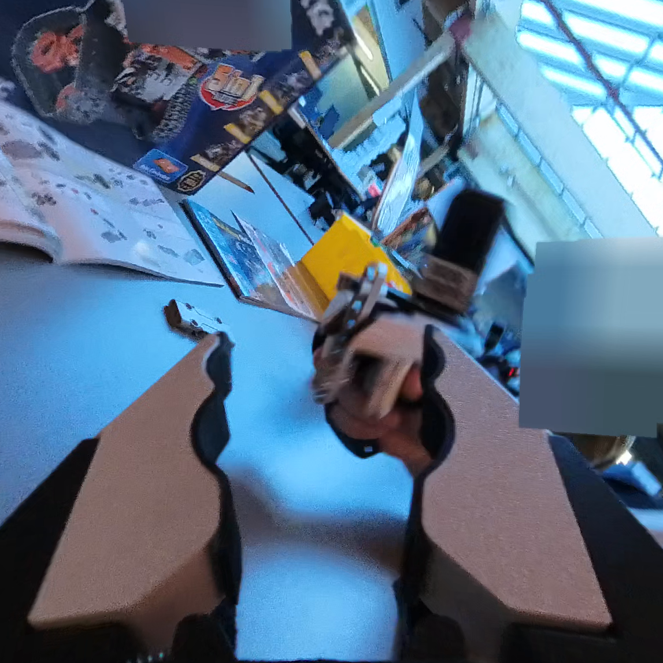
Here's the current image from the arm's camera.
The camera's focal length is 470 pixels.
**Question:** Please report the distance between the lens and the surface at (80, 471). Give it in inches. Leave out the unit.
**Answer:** 3.2

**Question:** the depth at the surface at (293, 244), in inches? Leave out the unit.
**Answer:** 32.1

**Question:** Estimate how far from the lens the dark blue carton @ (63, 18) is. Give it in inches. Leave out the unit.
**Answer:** 11.3

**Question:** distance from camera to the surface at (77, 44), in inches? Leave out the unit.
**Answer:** 11.9

